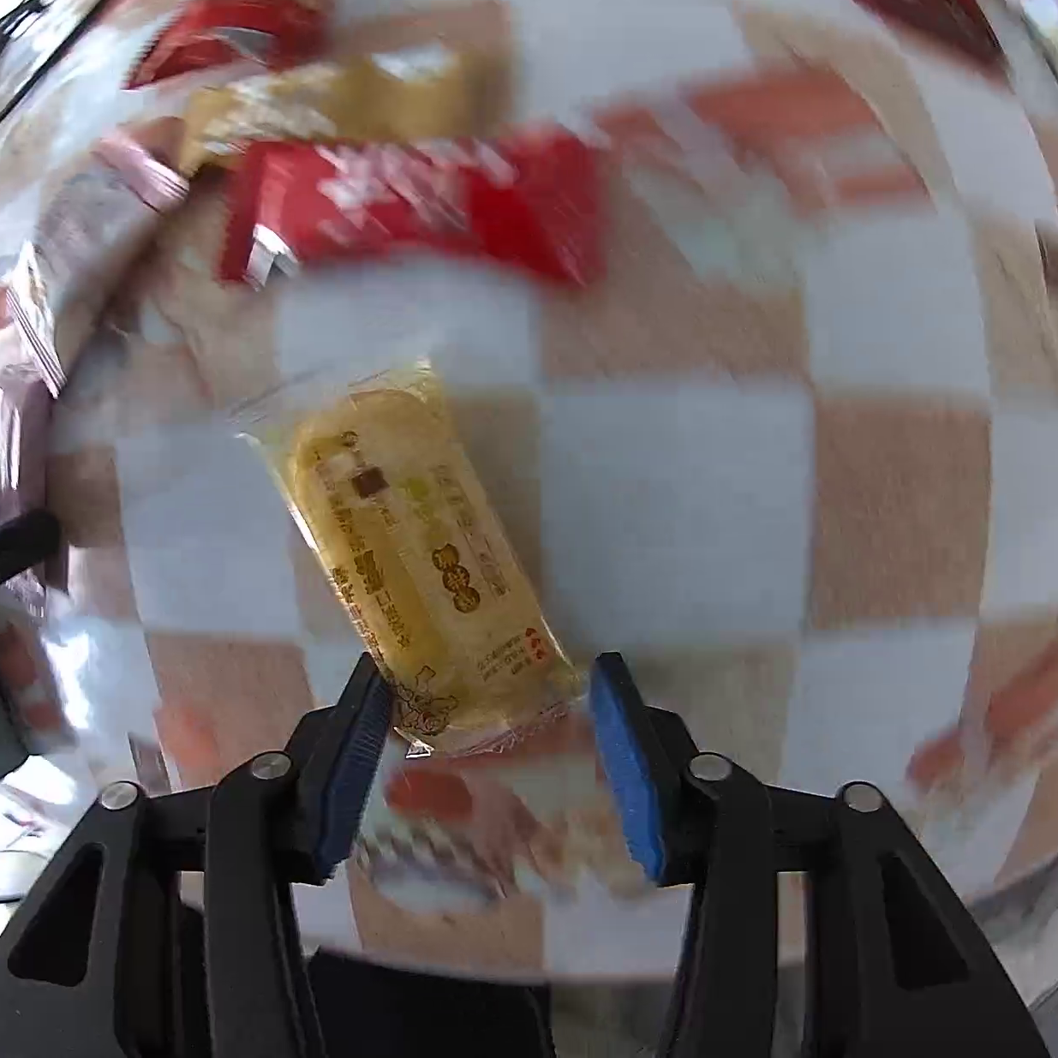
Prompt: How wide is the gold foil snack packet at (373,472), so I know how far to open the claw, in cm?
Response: I'd put it at 4.0 cm.

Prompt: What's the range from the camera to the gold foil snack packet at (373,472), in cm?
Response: 11.5 cm from the camera.

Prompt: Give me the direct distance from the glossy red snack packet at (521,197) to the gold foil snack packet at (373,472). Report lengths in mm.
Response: Somewhere around 75 mm.

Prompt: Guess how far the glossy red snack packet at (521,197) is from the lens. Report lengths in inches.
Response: Maybe 4.3 in.

